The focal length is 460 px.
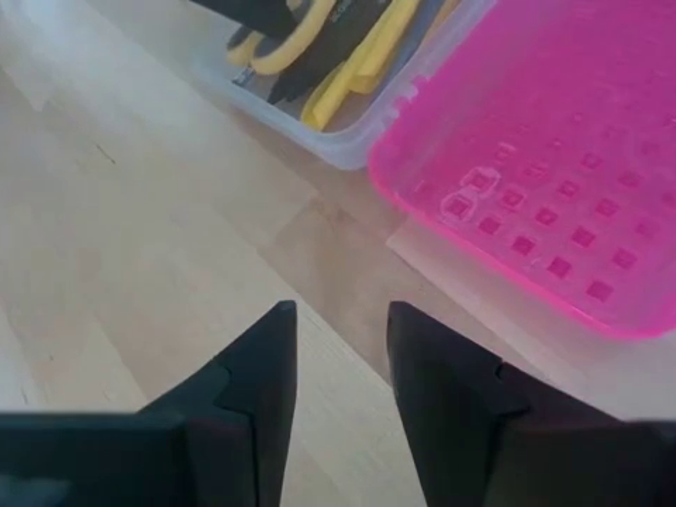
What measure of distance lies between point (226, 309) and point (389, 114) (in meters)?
0.124

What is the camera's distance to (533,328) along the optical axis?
0.194m

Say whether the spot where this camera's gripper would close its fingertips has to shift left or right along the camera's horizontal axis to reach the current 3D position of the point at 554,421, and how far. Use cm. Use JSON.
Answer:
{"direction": "right", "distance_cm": 2.6}

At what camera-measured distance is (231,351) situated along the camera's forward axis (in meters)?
0.077

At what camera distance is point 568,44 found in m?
0.240

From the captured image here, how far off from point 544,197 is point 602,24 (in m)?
0.105

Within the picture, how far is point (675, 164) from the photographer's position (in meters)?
0.205

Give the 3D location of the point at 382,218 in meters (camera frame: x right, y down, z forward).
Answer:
(0.022, -0.017, 0.231)

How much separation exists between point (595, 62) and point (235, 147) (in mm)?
195

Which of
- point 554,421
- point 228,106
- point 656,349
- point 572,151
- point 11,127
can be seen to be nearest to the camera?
point 554,421

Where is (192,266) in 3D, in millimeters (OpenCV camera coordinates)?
(-81, 7, 246)

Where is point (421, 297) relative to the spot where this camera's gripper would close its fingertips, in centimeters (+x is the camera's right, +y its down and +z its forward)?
(3.6, 0.2, 10.0)

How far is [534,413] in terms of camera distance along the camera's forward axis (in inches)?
2.40

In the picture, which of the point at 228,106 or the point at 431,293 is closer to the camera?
the point at 431,293

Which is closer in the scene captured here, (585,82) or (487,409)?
(487,409)

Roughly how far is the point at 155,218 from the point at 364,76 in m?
0.146

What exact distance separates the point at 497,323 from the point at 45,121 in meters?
0.339

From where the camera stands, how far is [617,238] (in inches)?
7.78

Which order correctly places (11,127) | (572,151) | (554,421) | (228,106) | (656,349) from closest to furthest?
1. (554,421)
2. (656,349)
3. (572,151)
4. (228,106)
5. (11,127)

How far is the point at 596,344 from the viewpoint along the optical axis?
0.610ft

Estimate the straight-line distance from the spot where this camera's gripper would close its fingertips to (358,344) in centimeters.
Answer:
10.1

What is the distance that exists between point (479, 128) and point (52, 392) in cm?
26.3

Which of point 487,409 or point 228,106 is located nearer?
point 487,409

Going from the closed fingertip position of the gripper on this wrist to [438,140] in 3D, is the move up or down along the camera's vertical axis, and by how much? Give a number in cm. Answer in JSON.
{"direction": "up", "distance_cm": 7.4}

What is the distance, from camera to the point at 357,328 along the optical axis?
211mm

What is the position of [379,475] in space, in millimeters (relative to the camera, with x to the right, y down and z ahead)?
(16, 89, 183)

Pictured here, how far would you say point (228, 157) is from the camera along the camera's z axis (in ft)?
0.891
